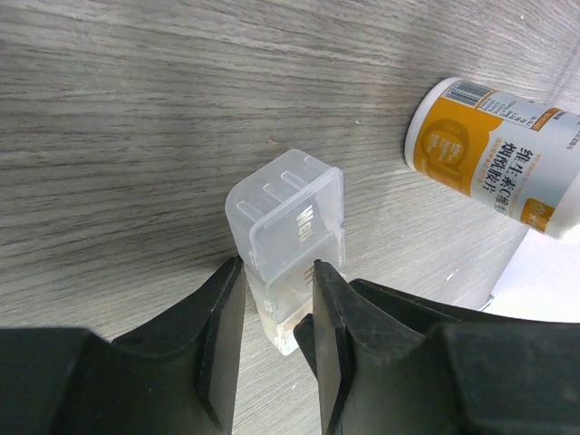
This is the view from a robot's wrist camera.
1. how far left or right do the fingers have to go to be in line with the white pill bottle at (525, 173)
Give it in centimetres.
right: 10.0 cm
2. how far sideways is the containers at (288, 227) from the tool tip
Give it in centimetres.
right: 0.5 cm
